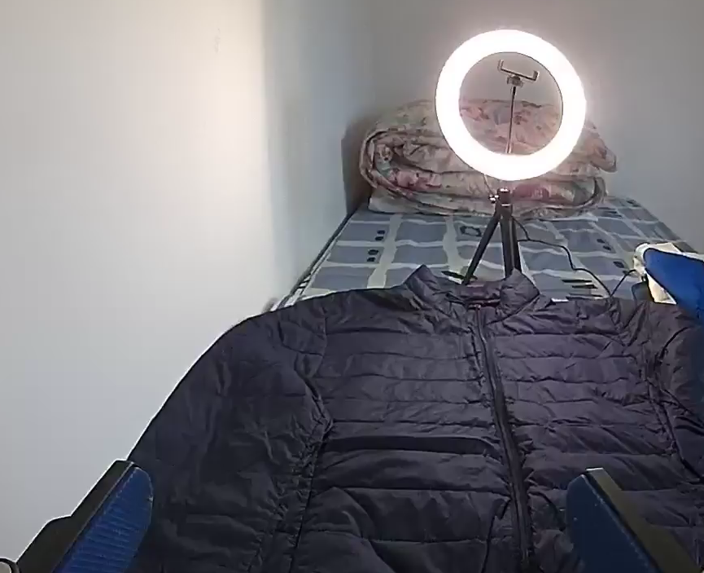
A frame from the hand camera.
more distant of the folded quilt / the point at [455, 363]: the folded quilt
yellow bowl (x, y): not visible
the dark navy quilted puffer jacket at [432, 488] depth: 0.448 m
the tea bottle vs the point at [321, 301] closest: tea bottle not visible
